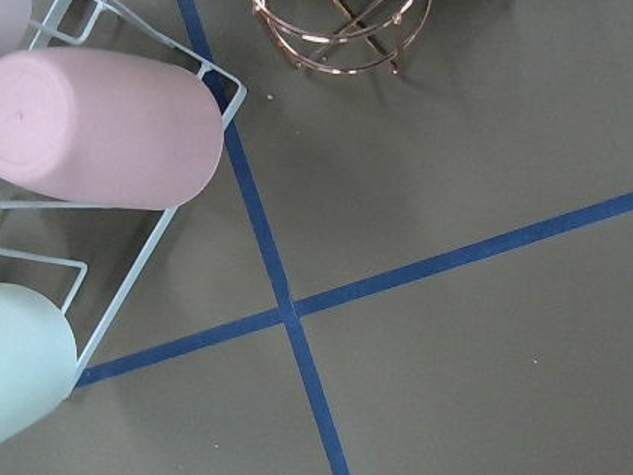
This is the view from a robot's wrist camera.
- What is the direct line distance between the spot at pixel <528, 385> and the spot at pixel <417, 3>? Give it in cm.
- approx. 22.7 cm
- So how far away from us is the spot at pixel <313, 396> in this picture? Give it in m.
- approx. 0.411 m
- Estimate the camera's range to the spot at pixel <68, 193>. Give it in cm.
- approx. 28.6 cm
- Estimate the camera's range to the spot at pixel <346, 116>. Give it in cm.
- approx. 41.0 cm
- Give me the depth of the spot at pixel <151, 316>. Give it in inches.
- approx. 16.6 in
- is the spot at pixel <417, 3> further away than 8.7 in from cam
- yes
